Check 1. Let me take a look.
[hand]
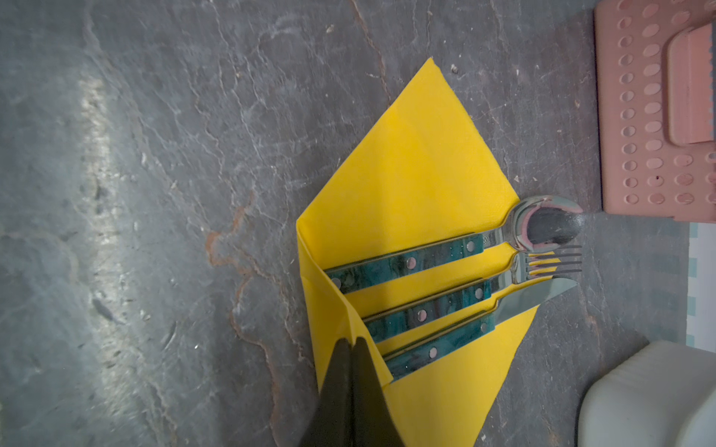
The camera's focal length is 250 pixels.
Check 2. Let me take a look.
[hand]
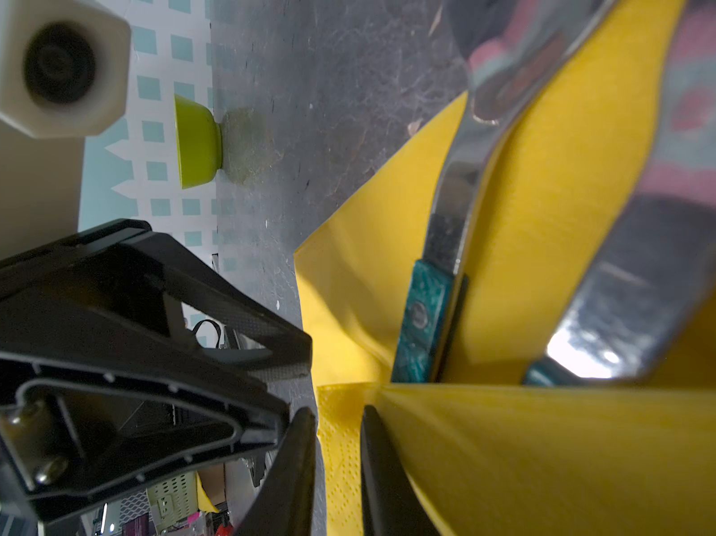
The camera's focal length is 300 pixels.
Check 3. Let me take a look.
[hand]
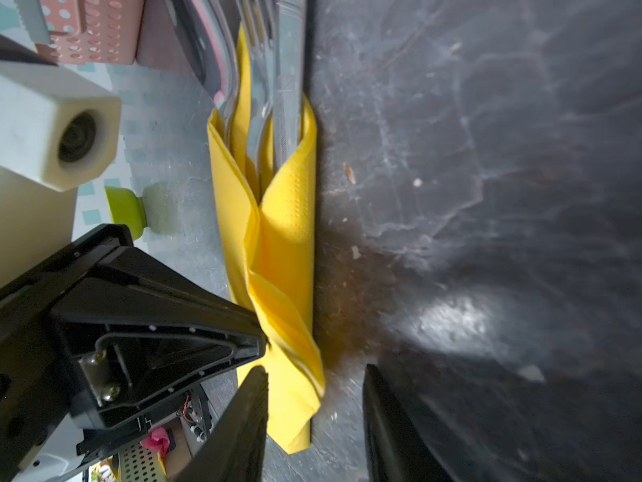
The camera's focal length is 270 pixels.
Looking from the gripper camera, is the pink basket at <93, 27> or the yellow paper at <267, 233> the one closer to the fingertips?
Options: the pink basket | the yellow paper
the yellow paper
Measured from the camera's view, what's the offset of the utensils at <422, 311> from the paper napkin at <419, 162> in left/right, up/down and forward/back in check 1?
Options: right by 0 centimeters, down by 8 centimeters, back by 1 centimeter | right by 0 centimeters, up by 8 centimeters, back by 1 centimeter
right by 0 centimeters, down by 8 centimeters, back by 1 centimeter
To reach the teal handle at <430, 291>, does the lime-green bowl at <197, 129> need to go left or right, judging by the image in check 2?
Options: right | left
right
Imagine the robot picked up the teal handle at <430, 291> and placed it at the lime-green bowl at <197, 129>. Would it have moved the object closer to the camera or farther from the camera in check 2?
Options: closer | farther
farther
